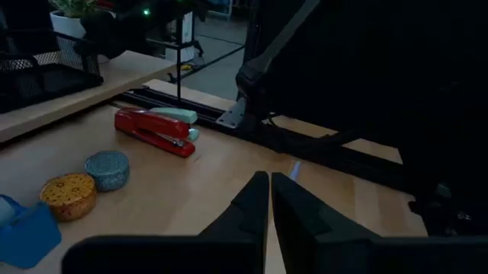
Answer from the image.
the red stapler how wide
1) 15.8 inches 2) 8.5 inches 3) 2.5 inches 4) 4.6 inches
-> 3
